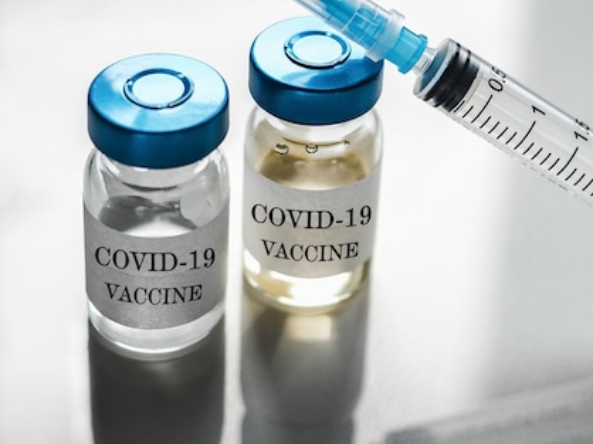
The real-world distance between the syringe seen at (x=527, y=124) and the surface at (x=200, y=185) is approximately 5 centimetres.
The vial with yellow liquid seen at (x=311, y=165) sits 30 centimetres from the camera.
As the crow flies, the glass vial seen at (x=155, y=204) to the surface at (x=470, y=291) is 5 centimetres.
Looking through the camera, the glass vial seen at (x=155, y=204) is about 29 centimetres away.
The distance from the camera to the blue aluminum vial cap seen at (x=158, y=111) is 28 centimetres.
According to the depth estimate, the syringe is 31 centimetres from the camera.
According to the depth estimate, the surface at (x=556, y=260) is 33 centimetres from the camera.
